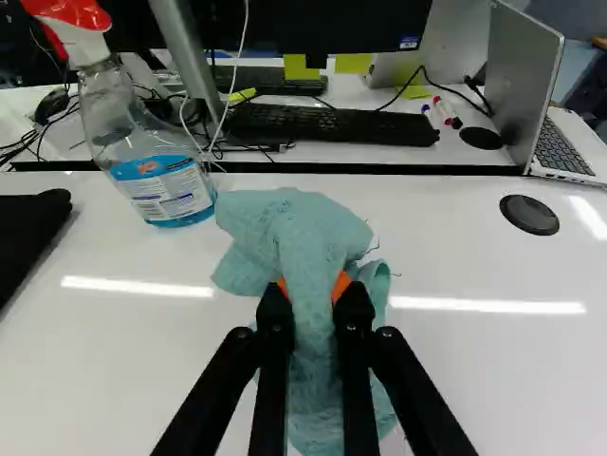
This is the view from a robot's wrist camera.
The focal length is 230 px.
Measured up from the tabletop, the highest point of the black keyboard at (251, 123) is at 0.038 m.
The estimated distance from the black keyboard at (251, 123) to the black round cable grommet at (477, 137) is 0.494 m.
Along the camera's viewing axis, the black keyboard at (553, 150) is 0.452 m out.
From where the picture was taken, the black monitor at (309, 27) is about 0.399 m away.
